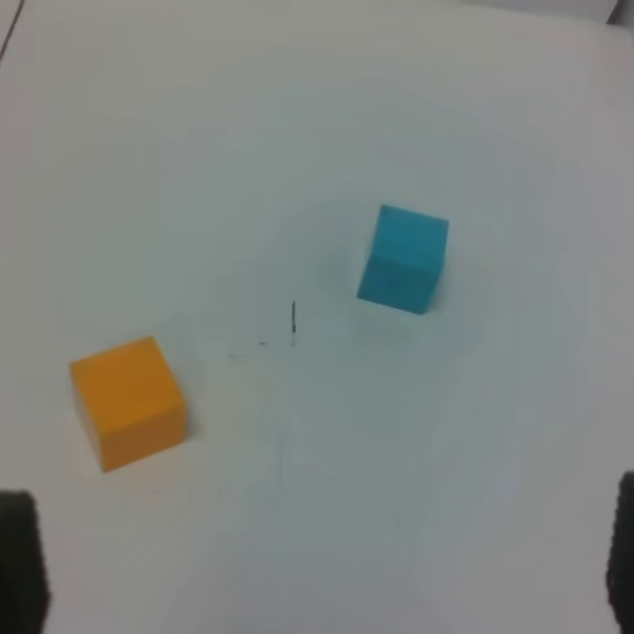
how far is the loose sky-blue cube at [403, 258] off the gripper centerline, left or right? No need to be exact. right 6 centimetres
